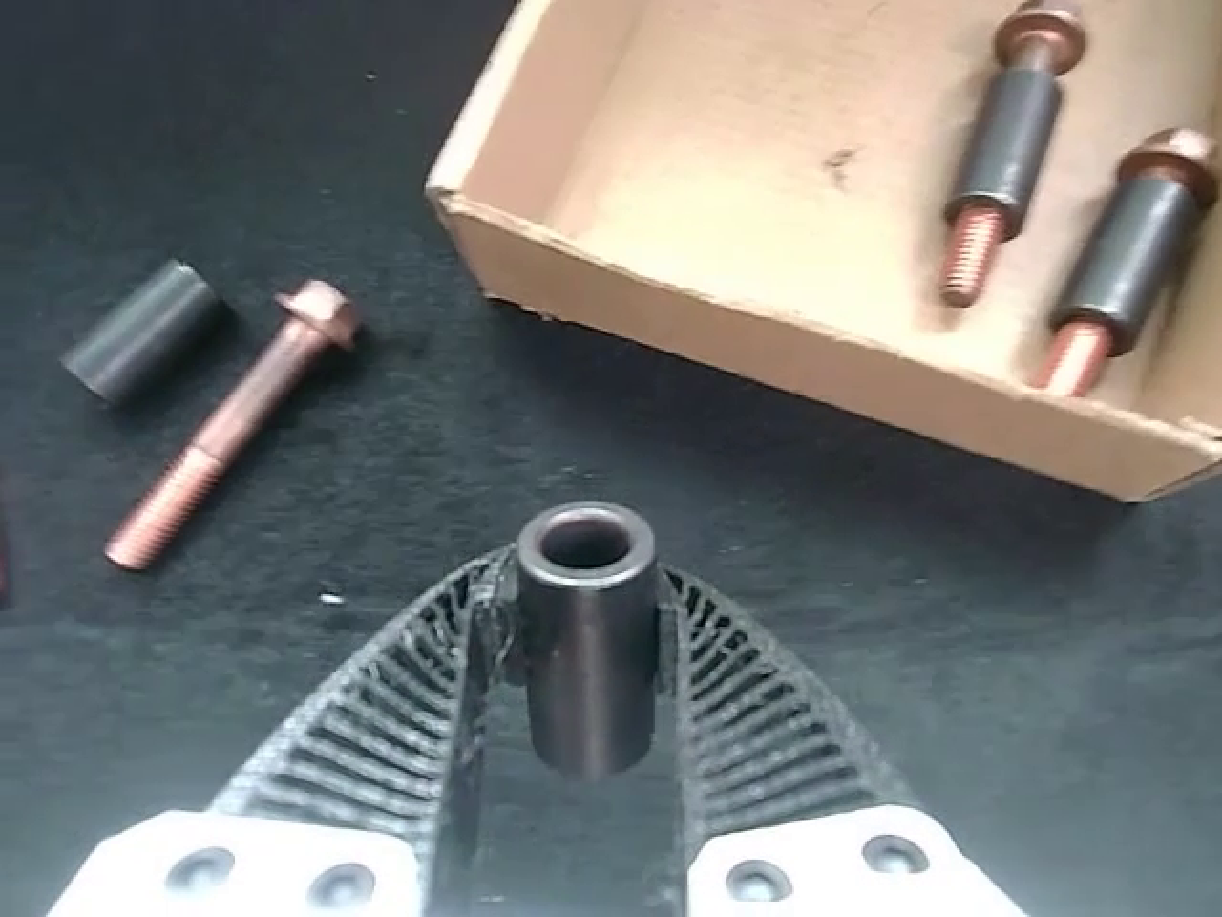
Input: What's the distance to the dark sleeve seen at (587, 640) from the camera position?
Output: approximately 10.9 centimeters
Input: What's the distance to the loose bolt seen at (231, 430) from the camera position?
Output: approximately 18.9 centimeters
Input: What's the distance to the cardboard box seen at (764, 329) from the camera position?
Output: approximately 16.1 centimeters
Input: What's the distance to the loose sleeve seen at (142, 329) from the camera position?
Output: approximately 19.2 centimeters
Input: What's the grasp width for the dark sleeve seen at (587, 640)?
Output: approximately 1.8 centimeters
